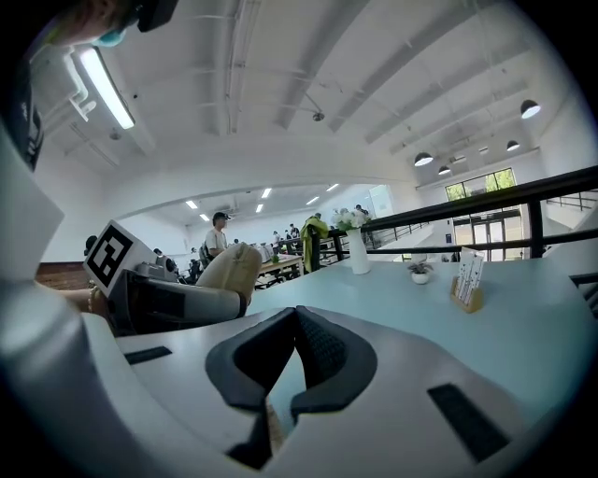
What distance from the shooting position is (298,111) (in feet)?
7.944

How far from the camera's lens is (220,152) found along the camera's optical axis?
92.29 inches

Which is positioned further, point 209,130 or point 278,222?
point 278,222

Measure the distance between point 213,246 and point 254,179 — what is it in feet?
4.732

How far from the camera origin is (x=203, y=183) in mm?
2170

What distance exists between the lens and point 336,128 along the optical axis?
10.416 feet

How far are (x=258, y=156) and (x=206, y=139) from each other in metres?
1.156

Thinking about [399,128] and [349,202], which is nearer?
[399,128]

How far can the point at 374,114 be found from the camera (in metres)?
2.730

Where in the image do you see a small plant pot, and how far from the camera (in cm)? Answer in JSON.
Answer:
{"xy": [420, 273], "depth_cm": 38.3}

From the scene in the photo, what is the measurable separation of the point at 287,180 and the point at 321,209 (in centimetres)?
271.1

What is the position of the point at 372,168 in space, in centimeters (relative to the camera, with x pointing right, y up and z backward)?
(236.0, 216.0, -392.7)

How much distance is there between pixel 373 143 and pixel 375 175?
1.152 metres

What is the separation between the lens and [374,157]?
4040mm

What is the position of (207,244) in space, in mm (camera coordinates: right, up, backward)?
(-1373, -118, -1939)

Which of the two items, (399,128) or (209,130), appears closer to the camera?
(209,130)

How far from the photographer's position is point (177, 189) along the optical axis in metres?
1.985

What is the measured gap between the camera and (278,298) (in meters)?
0.641

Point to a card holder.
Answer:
(465, 286)
